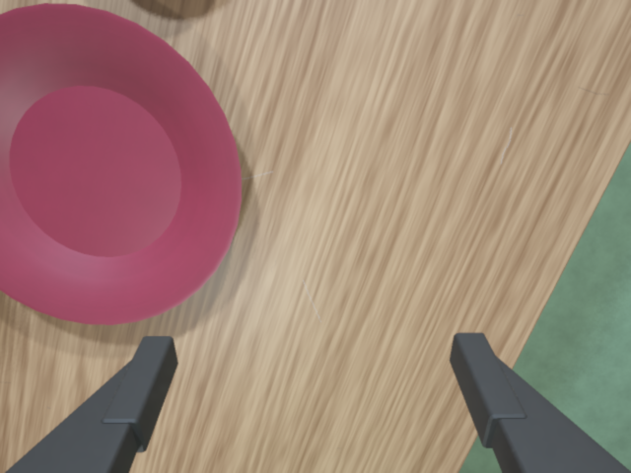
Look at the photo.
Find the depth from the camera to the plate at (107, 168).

Its depth is about 10.6 in.

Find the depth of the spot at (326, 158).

Its depth is about 10.6 in.

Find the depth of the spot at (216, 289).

Its depth is about 11.6 in.

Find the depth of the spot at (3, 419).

Its depth is about 12.8 in.

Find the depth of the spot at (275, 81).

Its depth is about 10.1 in.

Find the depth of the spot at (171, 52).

Its depth is about 9.2 in.

